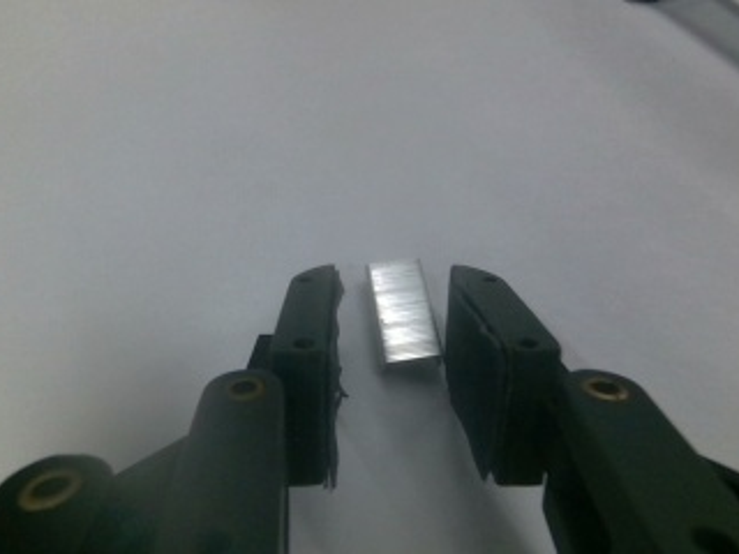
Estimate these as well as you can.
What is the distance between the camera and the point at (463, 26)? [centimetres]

17.0 cm

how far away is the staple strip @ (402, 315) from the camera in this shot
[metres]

0.099 m

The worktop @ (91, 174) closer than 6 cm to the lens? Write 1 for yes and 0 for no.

0

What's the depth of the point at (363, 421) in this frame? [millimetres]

105 mm

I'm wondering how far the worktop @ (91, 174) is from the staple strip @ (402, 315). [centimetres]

10.0 cm

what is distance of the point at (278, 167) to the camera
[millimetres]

138 mm

